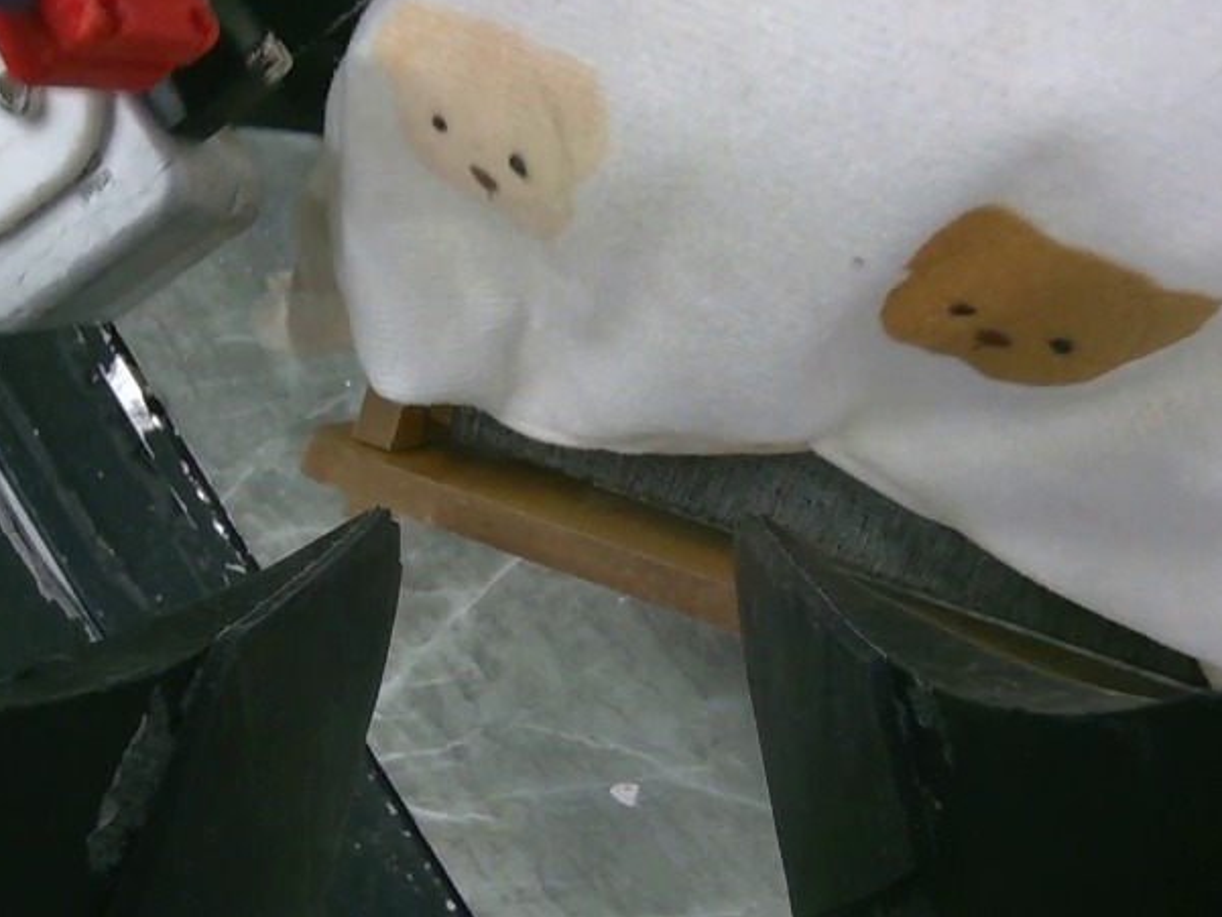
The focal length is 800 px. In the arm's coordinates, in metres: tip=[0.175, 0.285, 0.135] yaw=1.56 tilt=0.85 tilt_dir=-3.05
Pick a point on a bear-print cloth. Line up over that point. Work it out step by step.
Bear-print cloth: at (883, 210)
Going straight down, the gripper lands at: (577, 518)
Offset right in the picture: about 0.046 m
Offset up in the picture: about 0.046 m
Picture right, in the arm's axes = (cos(yaw), sin(yaw)) = (cos(1.56), sin(1.56)) = (0.011, 1.000)
Picture up, in the arm's axes = (-sin(yaw), cos(yaw)) = (-1.000, 0.011)
Move = offset right * picture right + offset up * picture up = 0.046 * (0.011, 1.000) + 0.046 * (-1.000, 0.011) = (-0.045, 0.047) m
New position = tip + move = (0.175, 0.285) + (-0.045, 0.047) = (0.130, 0.332) m
Length of the move = sqrt((-0.045)^2 + 0.047^2) = 0.065 m
Already lined up (within 0.02 m)? 0.065 >= 0.02, so no
